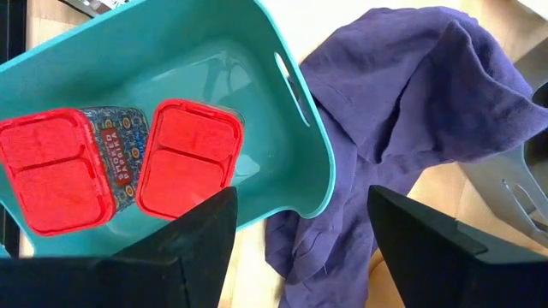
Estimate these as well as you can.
To line up with the gripper, the teal tray near column 193, row 50 must be moved to the right in this image.
To place the purple cloth near column 419, row 88 at the teal tray near column 193, row 50, the robot would have to move it horizontally to the left in the image.
